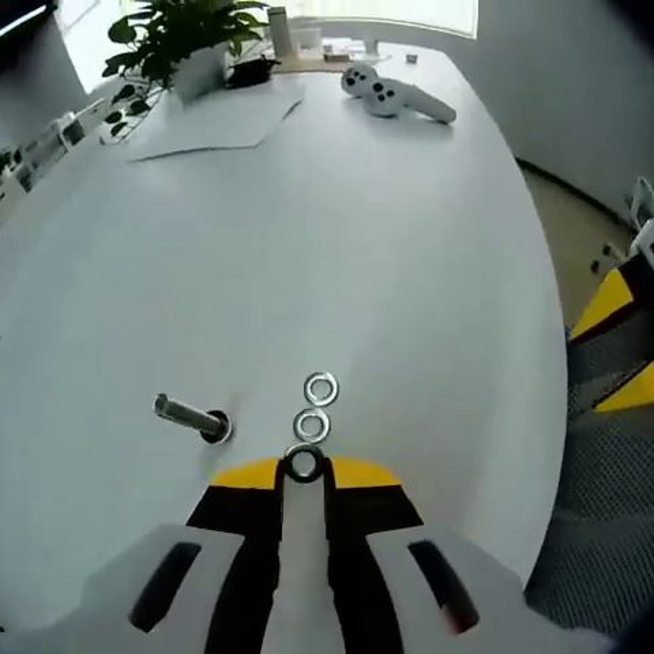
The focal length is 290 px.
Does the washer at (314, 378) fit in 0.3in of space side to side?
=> no
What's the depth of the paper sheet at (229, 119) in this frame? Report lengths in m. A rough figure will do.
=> Estimated at 0.36m.
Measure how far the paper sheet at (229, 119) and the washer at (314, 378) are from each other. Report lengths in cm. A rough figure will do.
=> Close to 43cm.
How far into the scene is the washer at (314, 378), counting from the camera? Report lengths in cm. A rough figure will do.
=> Around 16cm.
